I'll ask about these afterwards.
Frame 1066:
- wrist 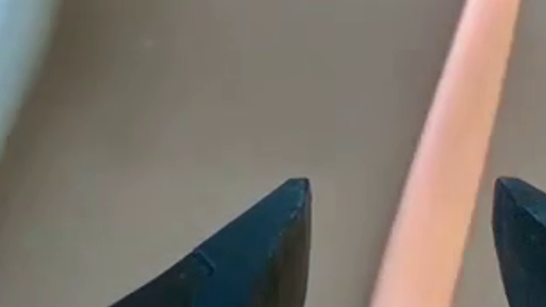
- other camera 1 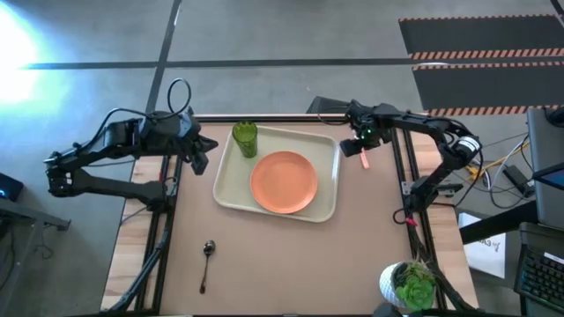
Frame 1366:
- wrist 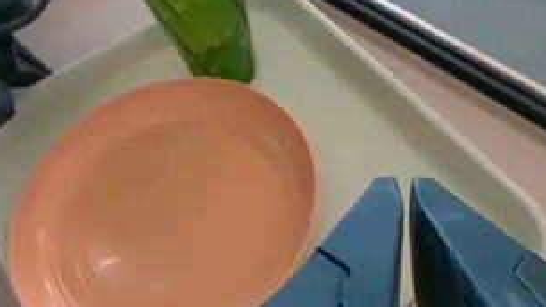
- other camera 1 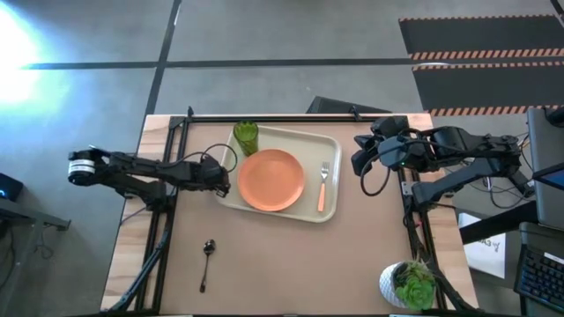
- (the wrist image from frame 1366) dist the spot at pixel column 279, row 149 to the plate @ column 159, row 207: 11.0 cm
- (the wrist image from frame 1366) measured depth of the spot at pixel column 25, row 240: 47.8 cm
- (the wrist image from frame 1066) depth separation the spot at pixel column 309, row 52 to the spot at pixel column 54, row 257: 2.8 cm
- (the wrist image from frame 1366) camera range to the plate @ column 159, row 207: 51.2 cm
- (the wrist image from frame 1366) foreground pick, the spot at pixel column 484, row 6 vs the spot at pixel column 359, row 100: the spot at pixel column 359, row 100
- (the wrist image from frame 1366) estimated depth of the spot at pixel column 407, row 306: 44.3 cm
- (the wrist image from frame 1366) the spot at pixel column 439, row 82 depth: 54.9 cm
